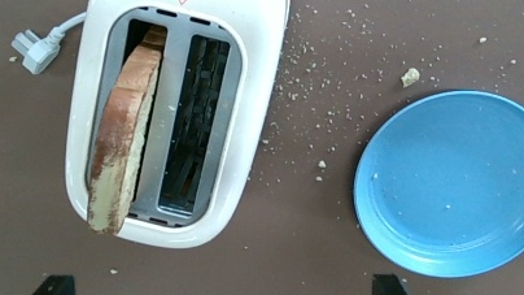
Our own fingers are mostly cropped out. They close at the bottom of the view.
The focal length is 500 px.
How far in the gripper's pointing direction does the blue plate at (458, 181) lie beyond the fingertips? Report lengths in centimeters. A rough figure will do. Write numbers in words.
Thirty-three centimetres
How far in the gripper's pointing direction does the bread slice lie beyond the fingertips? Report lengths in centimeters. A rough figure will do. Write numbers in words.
Eleven centimetres
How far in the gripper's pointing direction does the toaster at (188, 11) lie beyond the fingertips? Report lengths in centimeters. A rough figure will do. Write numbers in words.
Sixteen centimetres
